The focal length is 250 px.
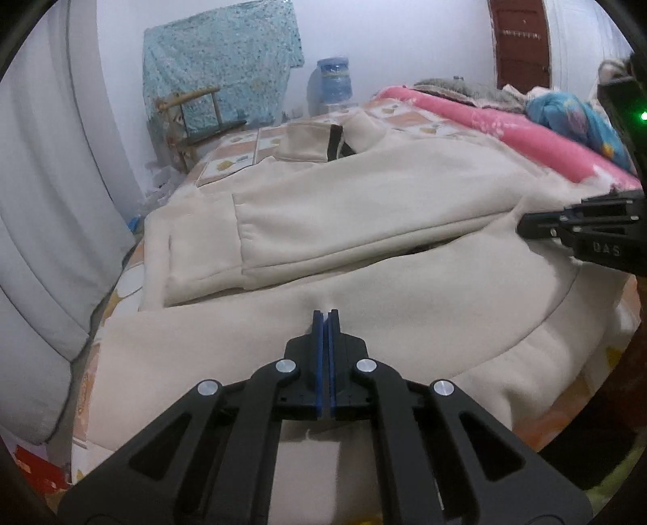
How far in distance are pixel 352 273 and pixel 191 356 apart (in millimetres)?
103

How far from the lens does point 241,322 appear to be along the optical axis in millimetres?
128

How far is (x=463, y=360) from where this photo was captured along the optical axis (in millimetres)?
98

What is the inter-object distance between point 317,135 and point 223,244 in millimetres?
202

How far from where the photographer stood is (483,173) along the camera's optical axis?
218 mm

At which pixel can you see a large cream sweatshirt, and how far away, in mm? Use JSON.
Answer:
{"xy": [364, 194], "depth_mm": 217}

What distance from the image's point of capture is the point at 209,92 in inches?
51.10

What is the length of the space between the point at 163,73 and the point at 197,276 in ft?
7.233

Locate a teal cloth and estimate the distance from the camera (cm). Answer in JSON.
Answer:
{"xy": [218, 69], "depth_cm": 140.9}

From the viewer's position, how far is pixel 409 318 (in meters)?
0.121

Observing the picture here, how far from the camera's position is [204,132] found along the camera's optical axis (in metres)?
1.353

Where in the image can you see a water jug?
(332,81)

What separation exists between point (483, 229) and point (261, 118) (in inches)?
81.67

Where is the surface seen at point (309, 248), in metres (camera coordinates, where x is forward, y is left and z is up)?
(0.164, 0.011, 0.006)

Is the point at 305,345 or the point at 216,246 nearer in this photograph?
the point at 305,345

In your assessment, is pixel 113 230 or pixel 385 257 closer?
pixel 385 257

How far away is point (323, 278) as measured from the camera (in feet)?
0.492

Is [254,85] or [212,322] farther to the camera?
[254,85]

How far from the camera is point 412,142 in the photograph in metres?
0.282

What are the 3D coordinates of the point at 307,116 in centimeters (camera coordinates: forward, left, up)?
(188.9, 15.4, 120.1)
